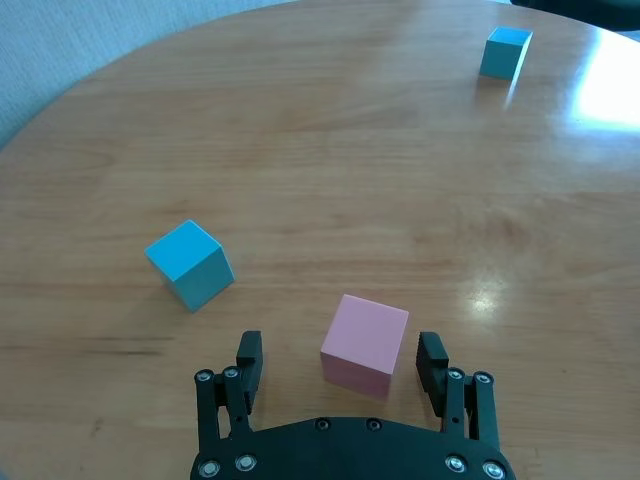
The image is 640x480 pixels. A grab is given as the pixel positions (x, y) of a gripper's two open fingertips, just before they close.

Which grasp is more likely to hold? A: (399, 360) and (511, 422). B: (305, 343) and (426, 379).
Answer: B

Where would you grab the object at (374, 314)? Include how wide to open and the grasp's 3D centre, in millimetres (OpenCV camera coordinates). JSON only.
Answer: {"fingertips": [[311, 339], [422, 374]], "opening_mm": 53, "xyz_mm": [23, 52, 180]}

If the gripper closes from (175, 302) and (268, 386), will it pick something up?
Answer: No

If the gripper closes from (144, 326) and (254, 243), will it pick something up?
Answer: Yes

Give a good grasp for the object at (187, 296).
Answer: [[154, 305], [233, 247]]

